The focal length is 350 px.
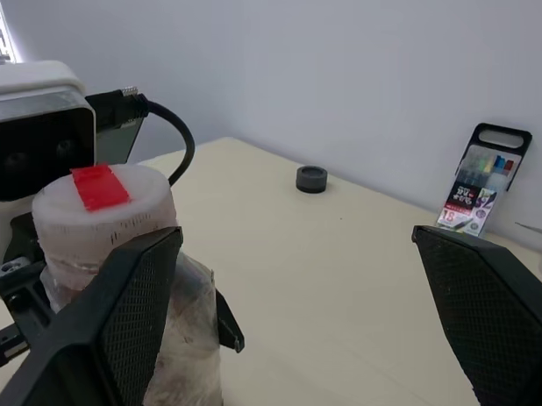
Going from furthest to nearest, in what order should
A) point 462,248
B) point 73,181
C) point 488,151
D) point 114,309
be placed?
1. point 488,151
2. point 73,181
3. point 462,248
4. point 114,309

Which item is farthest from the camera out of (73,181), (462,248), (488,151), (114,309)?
(488,151)

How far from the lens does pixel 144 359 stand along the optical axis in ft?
0.230

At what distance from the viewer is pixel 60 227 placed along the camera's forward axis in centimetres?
9.7

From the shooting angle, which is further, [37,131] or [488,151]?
[488,151]

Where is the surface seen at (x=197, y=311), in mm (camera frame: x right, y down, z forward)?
(-28, 42, 131)

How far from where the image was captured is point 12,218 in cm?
14.5

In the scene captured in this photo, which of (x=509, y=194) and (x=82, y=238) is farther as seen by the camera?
(x=509, y=194)

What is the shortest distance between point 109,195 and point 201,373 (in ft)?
0.284

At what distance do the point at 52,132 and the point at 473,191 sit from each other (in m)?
0.606

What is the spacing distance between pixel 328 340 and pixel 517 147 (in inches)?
17.23

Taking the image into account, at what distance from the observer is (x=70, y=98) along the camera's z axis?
0.425 ft

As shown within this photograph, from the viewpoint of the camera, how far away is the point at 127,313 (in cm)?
6.4

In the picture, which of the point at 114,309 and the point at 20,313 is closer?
the point at 114,309

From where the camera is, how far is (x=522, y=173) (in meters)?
0.579

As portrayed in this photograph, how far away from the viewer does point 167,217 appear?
4.58 inches

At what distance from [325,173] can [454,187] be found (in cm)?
24.4

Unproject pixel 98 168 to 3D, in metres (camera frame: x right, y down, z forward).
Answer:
(-0.059, -0.012, 0.117)

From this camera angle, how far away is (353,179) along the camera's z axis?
78.2 cm

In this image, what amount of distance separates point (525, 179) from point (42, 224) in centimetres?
68.5

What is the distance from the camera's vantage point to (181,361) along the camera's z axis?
5.28 inches

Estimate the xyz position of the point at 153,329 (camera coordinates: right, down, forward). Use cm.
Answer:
(-2.6, 2.8, 7.6)
